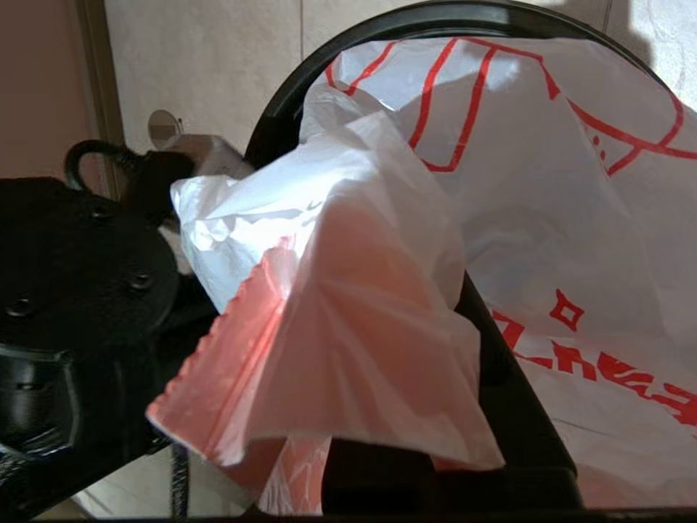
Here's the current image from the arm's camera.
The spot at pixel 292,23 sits 21.3 inches from the camera.
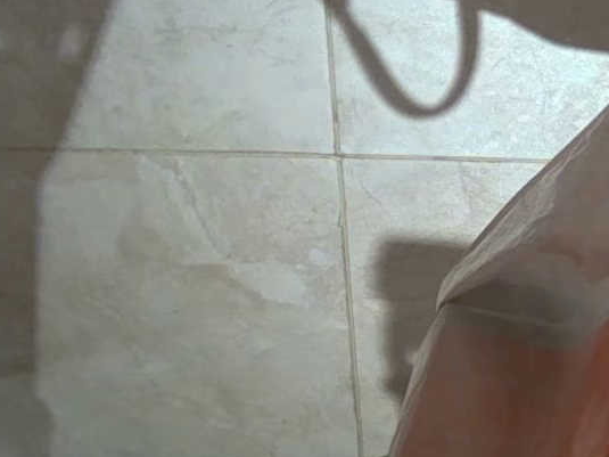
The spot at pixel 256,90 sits 15.1 inches from the camera.
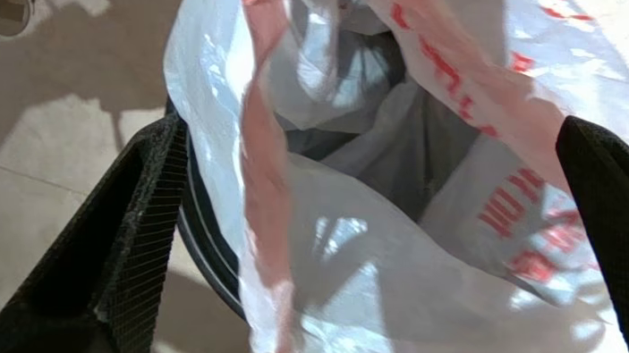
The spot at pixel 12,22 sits 27.0 inches from the camera.
